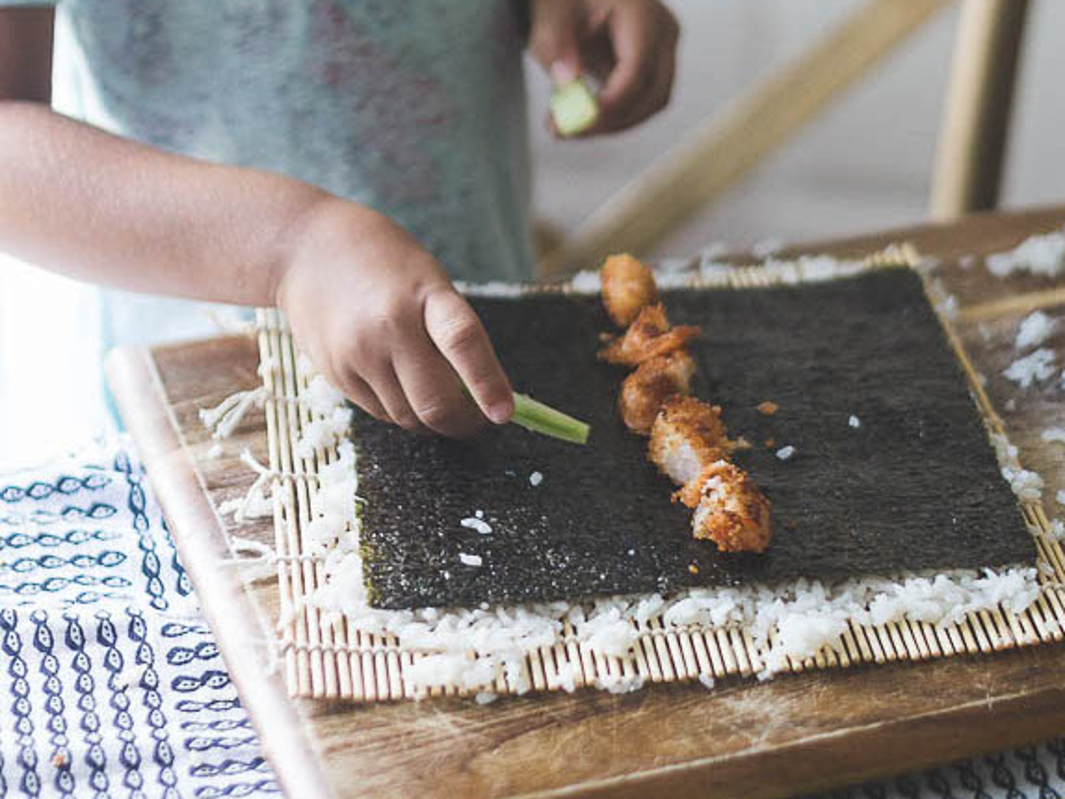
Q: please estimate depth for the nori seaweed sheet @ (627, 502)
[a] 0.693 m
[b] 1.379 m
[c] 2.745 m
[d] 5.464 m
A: a
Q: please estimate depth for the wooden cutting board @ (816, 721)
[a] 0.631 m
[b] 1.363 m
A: a
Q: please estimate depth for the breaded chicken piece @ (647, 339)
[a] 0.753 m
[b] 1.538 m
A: a
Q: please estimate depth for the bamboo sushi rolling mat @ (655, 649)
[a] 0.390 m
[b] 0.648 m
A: b
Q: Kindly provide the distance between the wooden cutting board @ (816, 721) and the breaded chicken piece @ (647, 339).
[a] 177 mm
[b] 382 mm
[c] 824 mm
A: a
